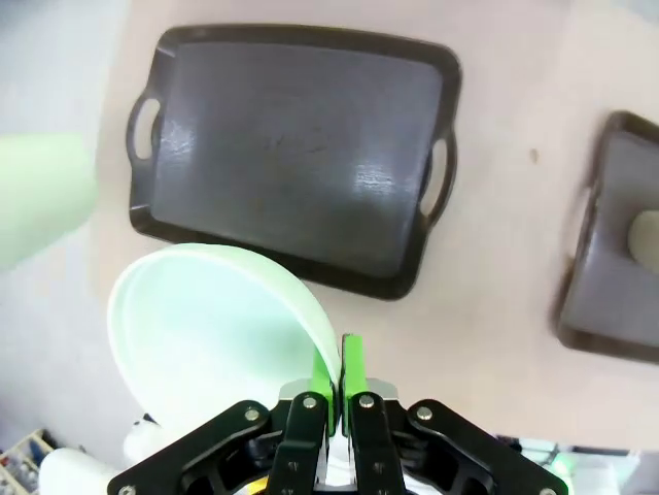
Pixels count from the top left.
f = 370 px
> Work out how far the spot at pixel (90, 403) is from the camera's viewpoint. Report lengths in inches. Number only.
67.8
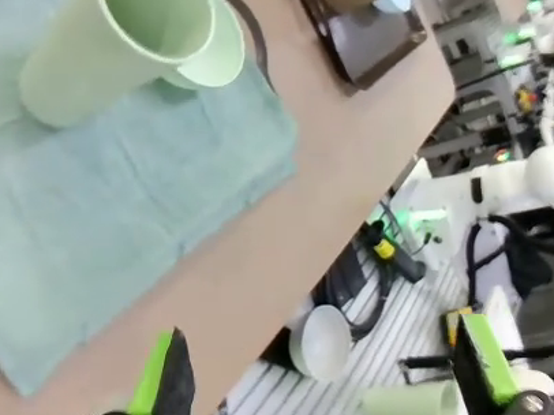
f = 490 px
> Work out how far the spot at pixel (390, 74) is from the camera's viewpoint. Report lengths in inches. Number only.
33.7
